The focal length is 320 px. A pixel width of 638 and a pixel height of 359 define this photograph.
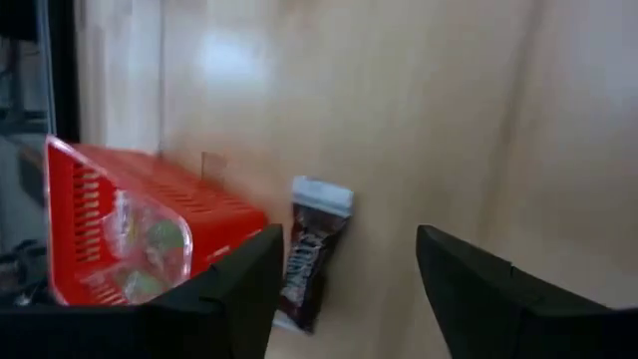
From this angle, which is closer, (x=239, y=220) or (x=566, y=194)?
(x=566, y=194)

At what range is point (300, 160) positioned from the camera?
160 millimetres

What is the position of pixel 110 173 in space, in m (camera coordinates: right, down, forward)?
(-0.106, -0.005, 0.160)

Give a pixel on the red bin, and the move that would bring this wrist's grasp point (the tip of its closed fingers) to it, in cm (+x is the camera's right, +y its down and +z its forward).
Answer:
(131, 229), offset (-13.3, 1.2, 9.8)

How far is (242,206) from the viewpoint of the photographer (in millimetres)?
175

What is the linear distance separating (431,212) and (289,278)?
0.072 meters

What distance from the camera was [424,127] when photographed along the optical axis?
4.90 inches

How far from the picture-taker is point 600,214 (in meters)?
0.098

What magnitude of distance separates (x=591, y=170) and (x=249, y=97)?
149 millimetres

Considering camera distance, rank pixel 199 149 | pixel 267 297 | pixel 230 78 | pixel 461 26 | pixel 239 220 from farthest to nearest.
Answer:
pixel 199 149 > pixel 230 78 > pixel 239 220 > pixel 461 26 > pixel 267 297

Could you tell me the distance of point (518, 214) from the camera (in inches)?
4.34

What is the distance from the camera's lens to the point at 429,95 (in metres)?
0.122

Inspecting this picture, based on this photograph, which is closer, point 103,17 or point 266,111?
point 266,111

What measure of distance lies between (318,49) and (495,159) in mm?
88

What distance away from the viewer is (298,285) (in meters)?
0.151

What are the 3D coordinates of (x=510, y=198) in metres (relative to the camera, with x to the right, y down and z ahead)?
(0.065, 0.006, 0.111)

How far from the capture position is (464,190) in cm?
11.9

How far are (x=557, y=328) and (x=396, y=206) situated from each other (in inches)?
3.34
